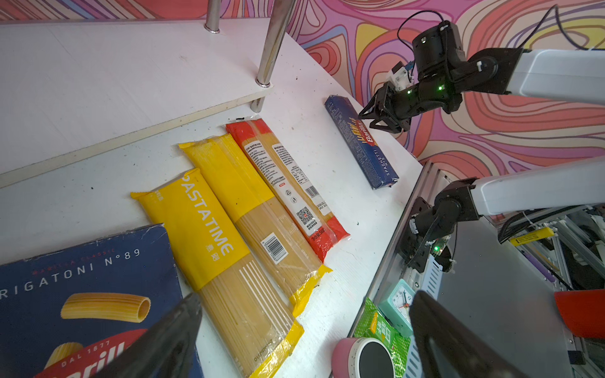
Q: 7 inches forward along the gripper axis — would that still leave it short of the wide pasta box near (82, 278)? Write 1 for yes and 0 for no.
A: 0
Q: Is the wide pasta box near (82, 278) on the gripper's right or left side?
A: left
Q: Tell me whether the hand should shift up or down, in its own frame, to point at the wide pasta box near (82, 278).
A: down
